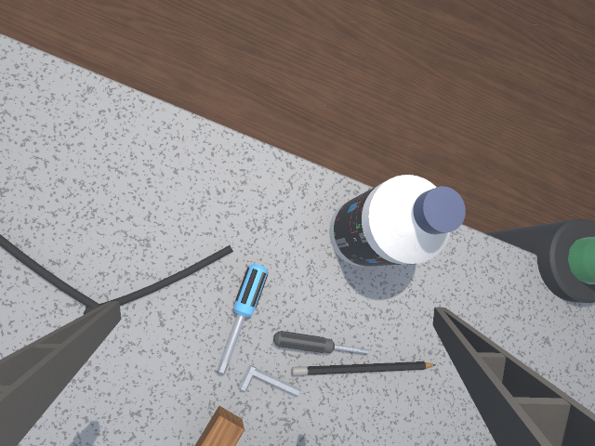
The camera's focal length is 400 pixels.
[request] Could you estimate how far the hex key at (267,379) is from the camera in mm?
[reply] 356 mm
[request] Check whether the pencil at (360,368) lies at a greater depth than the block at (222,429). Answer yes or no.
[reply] Yes
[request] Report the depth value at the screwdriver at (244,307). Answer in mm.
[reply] 349 mm
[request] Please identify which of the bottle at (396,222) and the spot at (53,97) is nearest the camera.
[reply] The bottle at (396,222)
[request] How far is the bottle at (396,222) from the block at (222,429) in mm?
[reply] 215 mm
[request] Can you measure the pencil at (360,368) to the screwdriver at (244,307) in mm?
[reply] 124 mm
